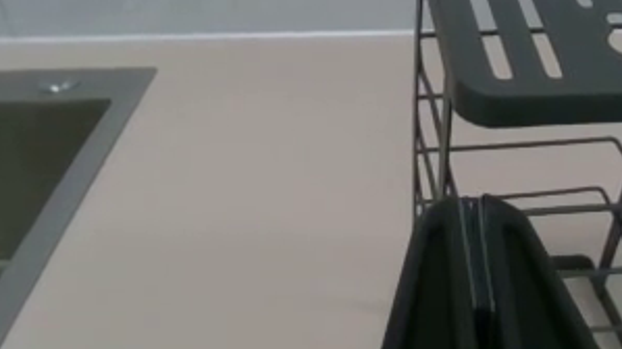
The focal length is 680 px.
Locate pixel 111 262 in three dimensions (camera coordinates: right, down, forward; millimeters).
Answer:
(-121, 56, 441)

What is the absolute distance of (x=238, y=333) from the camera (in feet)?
1.248

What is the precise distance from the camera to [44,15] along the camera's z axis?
724 millimetres

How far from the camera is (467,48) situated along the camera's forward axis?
19.1 cm

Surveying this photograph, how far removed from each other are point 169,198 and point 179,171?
1.29 inches

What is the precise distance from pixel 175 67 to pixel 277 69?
3.66 inches

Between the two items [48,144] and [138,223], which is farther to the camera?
[48,144]

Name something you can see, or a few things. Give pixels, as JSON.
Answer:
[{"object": "rack", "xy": [614, 23]}]

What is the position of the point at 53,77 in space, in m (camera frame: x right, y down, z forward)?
(-0.220, -0.081, 0.652)

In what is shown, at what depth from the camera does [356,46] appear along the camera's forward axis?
0.682 meters

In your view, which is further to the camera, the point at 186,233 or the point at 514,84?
the point at 186,233

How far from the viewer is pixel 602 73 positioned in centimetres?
17.5

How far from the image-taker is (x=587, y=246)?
0.412 m

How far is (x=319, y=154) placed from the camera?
52.7cm

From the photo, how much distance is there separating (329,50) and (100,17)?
224 mm

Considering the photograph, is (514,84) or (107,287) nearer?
(514,84)

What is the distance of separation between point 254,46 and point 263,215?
272 mm

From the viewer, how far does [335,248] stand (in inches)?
17.11
